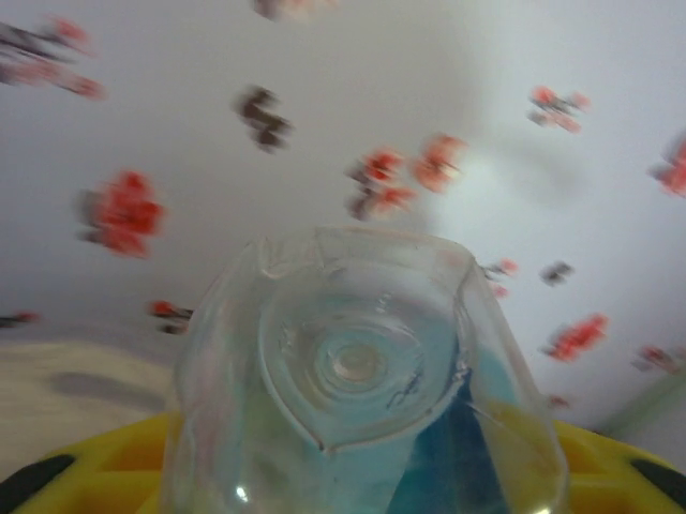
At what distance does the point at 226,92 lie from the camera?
0.41 metres

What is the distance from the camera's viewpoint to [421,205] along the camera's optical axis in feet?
1.71

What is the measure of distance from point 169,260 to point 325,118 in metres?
0.26

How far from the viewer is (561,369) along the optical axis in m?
0.77

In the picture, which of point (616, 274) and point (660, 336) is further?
point (660, 336)

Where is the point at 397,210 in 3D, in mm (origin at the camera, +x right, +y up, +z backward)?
(67, 57, -522)

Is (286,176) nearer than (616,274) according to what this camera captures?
Yes

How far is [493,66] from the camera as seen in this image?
1.422 feet

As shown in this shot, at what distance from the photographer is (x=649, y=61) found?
1.471 feet

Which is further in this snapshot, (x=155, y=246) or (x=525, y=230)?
(x=525, y=230)

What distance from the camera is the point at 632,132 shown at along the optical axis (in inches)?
19.56

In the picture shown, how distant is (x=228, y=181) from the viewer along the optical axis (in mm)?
472

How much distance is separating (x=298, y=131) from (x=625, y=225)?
0.47 m

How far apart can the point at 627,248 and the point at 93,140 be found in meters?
0.70

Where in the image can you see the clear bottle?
(358,365)

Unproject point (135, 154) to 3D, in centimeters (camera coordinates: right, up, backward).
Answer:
(-21.8, 10.7, -44.0)

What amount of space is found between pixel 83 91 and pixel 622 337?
867 millimetres

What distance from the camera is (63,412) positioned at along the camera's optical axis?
0.979 feet
